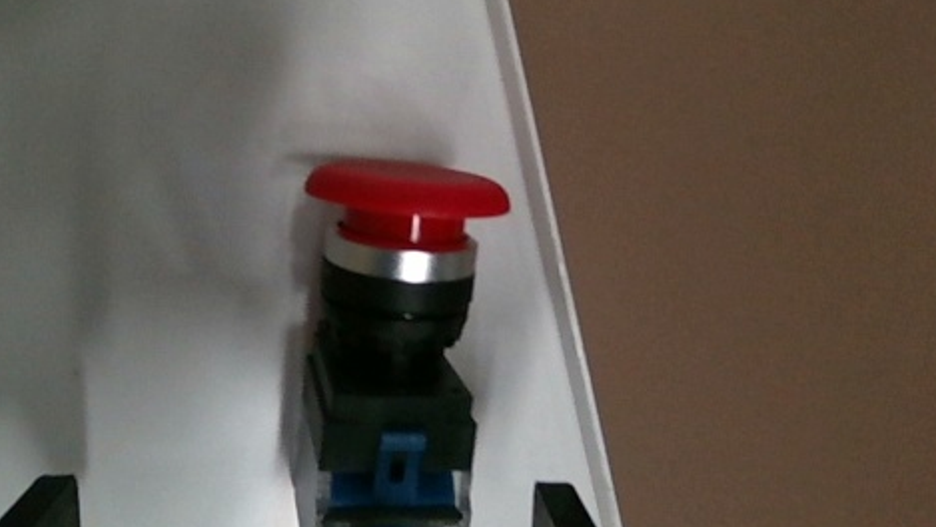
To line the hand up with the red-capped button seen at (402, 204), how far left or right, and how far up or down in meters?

right by 0.017 meters / up by 0.065 meters

